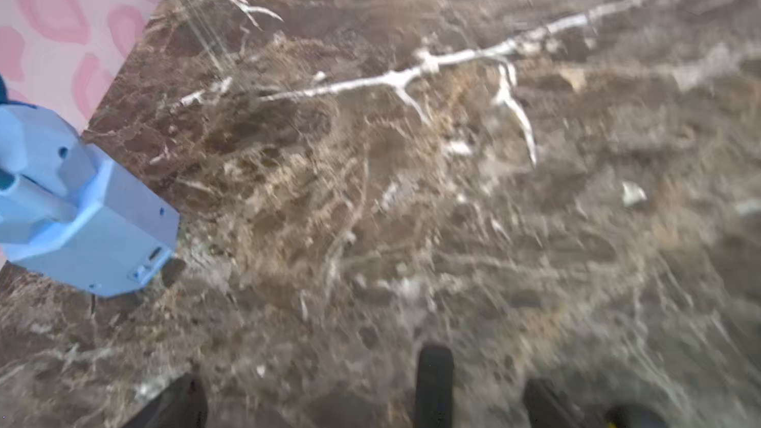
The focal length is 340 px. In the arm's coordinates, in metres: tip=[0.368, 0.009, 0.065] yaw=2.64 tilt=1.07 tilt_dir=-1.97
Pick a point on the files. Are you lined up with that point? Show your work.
Files: at (433, 404)
Where the gripper would land if it went straight down: (384, 412)
Error right in the image ≈ 0.021 m
Error up in the image ≈ 0.002 m
Image right, in the arm's axes = (cos(yaw), sin(yaw)) = (cos(2.64), sin(2.64)) = (-0.877, 0.481)
Image up, in the arm's axes = (-sin(yaw), cos(yaw)) = (-0.481, -0.877)
Move = error right × image right + error up × image up = 0.021 × (-0.877, 0.481) + 0.002 × (-0.481, -0.877) = (-0.019, 0.008) m
Goal = tip + move = (0.368, 0.009) + (-0.019, 0.008) = (0.349, 0.017) m
Distance to move = √((-0.019)² + 0.008²) = 0.021 m
Lined up (within 0.02 m)? 0.021 ≥ 0.02, so no
